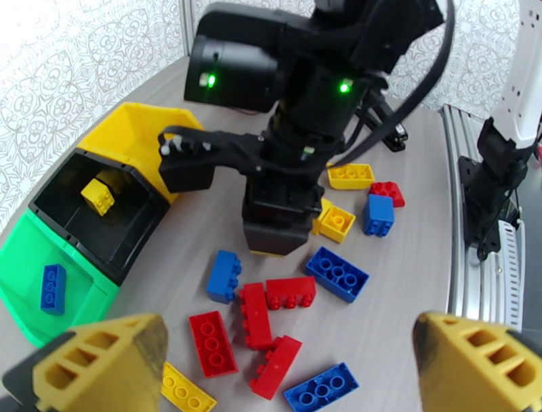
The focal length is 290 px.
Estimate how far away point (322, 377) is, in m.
0.223
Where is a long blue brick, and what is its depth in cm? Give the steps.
Position in the image: (339, 276)
Opposite edges: (326, 288), (344, 259)
Size in the image = √((344 − 326)² + (288 − 259)²) = 34 px
Physical size ≈ 3.7 cm
Distance from the camera = focal length × physical size ÷ size in the image = 290 × 3.7 ÷ 34 = 31.6 cm
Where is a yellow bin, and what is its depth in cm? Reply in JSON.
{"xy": [124, 137], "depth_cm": 41.0}
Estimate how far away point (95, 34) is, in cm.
41.1
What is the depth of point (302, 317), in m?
0.276
